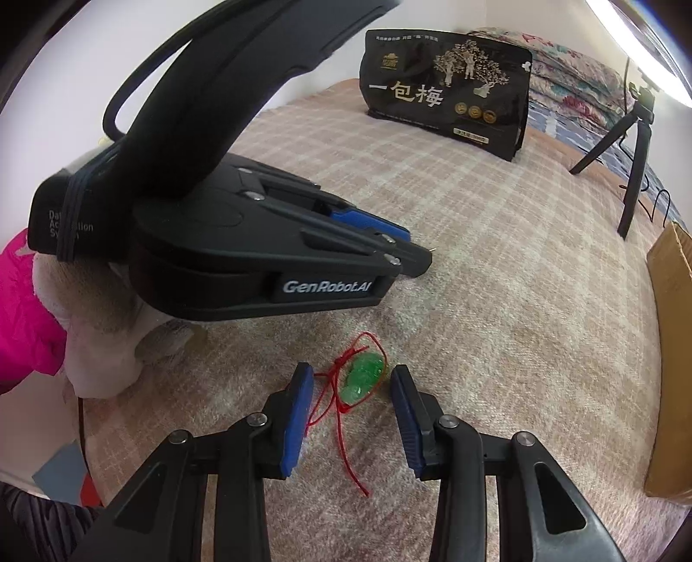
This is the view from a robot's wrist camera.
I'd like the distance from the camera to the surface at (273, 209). around 0.07 m
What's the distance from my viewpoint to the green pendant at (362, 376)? around 0.12 m
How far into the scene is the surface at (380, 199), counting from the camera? around 0.20 m
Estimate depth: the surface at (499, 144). around 0.24 m
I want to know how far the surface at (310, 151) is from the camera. around 0.26 m
